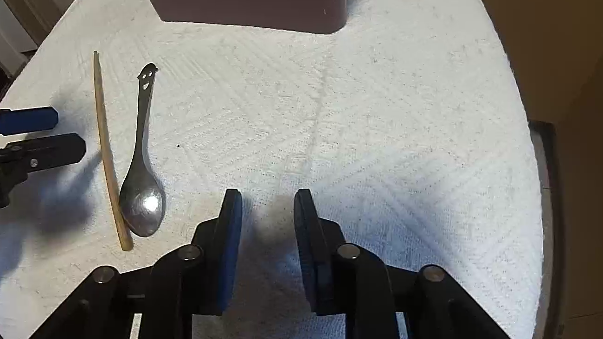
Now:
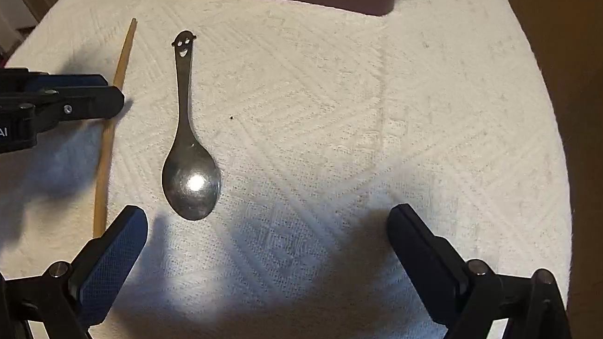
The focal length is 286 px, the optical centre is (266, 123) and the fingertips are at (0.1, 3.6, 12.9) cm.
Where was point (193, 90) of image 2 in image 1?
[150, 121]
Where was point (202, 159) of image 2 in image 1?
[150, 185]
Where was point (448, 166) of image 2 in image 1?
[382, 188]
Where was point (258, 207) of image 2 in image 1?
[193, 227]
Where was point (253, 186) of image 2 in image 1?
[190, 208]
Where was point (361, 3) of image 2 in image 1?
[309, 23]
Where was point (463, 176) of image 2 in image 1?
[399, 198]
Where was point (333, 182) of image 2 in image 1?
[260, 205]
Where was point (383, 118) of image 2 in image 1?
[315, 141]
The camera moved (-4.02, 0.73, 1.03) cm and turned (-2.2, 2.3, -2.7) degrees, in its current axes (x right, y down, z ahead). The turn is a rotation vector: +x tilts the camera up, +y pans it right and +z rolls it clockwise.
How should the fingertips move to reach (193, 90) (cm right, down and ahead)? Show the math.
Match in image 1: (150, 121)
Lens distortion: too large to triangulate
Depth by eye ≈ 16.6 cm
Right of the camera ≈ -4.4 cm
Down from the camera ≈ -2.0 cm
Offset = (right, down, depth) - fingertips = (-4.4, -2.0, 16.6) - (0.1, 3.6, 12.9) = (-4.5, -5.6, 3.7) cm
Would closing now pinch that exact spot? no
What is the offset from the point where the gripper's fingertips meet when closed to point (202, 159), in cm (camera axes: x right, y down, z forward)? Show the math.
Match in image 1: (150, 185)
Lens distortion: too large to triangulate
Depth by eye ≈ 13.2 cm
Right of the camera = (x - centre x) × depth / focal length = (202 - 266) × 13.2 / 286 = -3.0 cm
Down from the camera = (y - centre y) × depth / focal length = (159 - 123) × 13.2 / 286 = 1.7 cm
Offset = (right, down, depth) - fingertips = (-3.0, 1.7, 13.2) - (0.1, 3.6, 12.9) = (-3.1, -1.9, 0.3) cm
Would closing now pinch that exact spot? no
